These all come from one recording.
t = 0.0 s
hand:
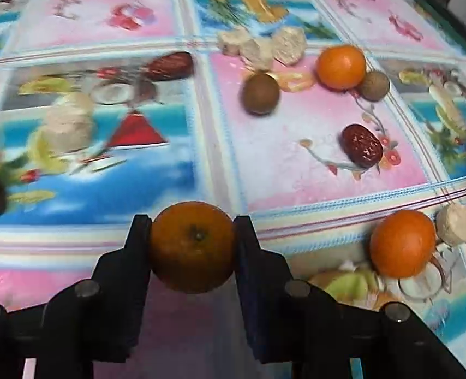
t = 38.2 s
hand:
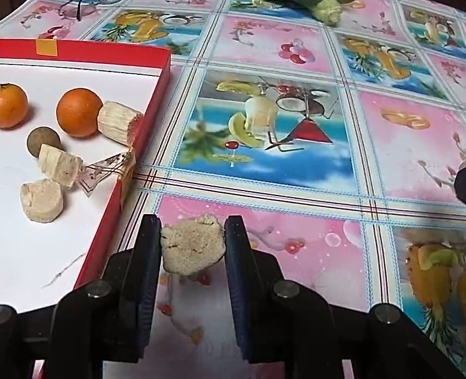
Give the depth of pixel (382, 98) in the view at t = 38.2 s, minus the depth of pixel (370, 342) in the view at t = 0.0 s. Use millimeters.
222

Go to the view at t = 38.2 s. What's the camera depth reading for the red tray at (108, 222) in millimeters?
162

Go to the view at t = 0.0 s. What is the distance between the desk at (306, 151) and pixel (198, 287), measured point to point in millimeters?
109

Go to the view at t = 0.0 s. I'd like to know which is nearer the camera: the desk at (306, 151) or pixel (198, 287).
pixel (198, 287)

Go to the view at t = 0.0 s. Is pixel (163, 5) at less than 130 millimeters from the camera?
No.

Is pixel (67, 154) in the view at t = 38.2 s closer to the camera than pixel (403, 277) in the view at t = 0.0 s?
No.

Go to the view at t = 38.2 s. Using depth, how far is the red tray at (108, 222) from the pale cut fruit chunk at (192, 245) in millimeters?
65

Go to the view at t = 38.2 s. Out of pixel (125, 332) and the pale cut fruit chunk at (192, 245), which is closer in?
pixel (125, 332)

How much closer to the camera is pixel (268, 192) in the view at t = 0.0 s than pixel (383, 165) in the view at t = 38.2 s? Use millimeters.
63

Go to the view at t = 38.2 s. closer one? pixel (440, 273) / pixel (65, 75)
pixel (440, 273)

